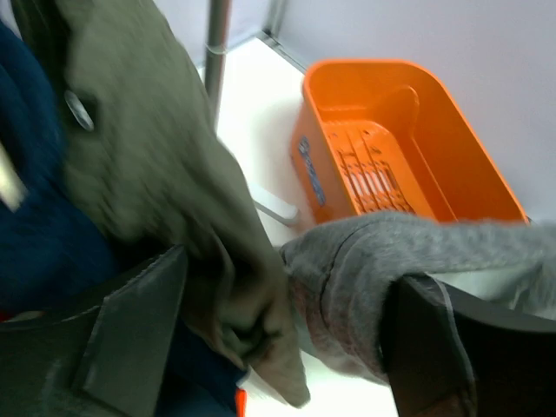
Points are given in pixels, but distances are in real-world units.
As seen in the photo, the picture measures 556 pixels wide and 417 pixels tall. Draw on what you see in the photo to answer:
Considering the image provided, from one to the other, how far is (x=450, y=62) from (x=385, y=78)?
0.444 feet

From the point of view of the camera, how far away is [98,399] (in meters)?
0.079

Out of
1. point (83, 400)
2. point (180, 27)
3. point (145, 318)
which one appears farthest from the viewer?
point (180, 27)

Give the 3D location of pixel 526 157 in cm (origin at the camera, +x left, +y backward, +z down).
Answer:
(-47.8, -64.8, -10.4)

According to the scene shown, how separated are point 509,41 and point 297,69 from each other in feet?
1.404

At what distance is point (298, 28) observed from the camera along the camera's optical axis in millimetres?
807

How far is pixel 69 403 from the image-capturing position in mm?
71

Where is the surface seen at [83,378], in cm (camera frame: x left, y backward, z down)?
(4.2, -7.2, 3.6)

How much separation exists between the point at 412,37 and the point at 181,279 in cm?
69.4

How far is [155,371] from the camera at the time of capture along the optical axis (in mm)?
114

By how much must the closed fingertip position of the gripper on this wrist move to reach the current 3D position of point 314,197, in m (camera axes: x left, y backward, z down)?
(-0.059, -0.415, -0.042)

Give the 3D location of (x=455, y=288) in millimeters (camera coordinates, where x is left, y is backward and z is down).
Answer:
(-50, -96, 22)

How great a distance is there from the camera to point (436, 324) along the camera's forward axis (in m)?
0.083

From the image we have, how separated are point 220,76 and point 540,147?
59.6cm

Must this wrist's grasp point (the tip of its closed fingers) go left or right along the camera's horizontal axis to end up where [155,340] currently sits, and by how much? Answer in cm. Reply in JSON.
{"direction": "left", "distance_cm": 4.0}

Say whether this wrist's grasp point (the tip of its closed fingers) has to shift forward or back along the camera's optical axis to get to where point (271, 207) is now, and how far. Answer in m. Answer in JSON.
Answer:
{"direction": "forward", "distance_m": 0.426}

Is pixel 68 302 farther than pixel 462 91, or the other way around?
pixel 462 91

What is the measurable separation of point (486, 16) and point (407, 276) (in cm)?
64.2

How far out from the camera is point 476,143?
549 millimetres

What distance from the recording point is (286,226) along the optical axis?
58.4cm

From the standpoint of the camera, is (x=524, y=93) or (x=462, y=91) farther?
(x=462, y=91)

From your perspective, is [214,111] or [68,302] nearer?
[68,302]

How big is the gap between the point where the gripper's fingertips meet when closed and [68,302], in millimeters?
83

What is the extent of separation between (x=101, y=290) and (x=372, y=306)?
0.283ft

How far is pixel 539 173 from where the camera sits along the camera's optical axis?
650mm

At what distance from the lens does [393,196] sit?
647mm

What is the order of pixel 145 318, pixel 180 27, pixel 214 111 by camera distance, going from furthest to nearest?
pixel 180 27 > pixel 214 111 > pixel 145 318
